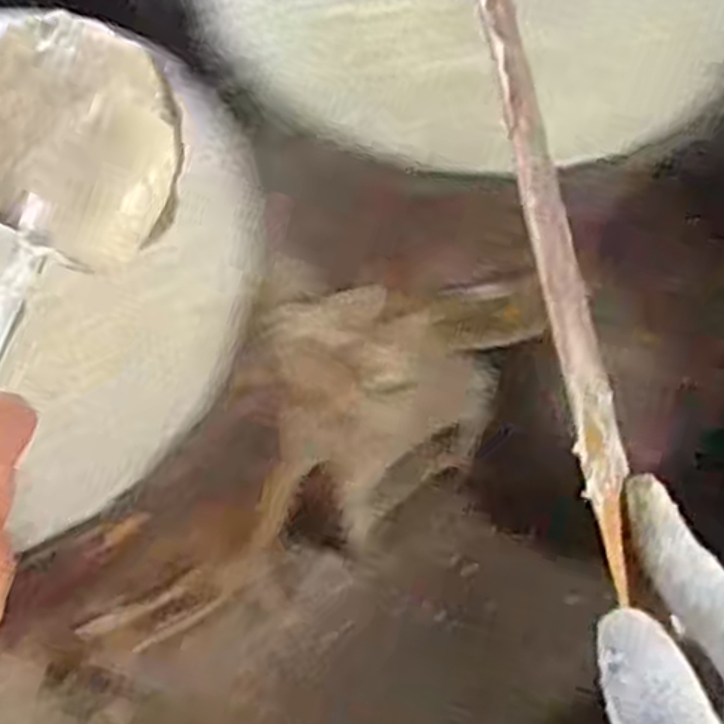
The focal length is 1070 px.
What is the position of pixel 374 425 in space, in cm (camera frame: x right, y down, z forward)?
(1.3, 6.3, 108.4)

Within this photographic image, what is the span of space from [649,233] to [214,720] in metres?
0.810

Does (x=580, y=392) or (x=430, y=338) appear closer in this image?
(x=580, y=392)

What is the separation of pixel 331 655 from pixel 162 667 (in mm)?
218

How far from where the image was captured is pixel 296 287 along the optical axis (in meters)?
0.965

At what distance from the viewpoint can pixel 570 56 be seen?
0.712m

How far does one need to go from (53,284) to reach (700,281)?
68.1 centimetres

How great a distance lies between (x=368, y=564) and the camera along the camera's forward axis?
1.452m

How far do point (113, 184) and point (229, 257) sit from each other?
0.711ft

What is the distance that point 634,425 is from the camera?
1.257 m

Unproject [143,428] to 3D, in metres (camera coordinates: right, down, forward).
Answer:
(-0.128, 0.039, 0.627)

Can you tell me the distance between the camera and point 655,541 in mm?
364

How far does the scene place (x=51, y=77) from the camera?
454 mm

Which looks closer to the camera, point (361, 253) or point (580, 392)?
point (580, 392)

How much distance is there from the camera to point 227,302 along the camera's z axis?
0.651 metres

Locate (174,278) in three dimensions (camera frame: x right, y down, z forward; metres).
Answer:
(-0.116, -0.052, 0.663)

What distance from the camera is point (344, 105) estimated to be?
2.373 ft

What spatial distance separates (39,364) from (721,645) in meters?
0.429

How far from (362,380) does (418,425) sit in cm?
11.3

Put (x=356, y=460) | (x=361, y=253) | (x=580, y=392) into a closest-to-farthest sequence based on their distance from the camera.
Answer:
(x=580, y=392)
(x=361, y=253)
(x=356, y=460)

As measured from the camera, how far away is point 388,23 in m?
0.737

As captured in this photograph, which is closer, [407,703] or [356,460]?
[356,460]

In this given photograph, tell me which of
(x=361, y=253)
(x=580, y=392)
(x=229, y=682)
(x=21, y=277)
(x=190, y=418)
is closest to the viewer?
(x=580, y=392)
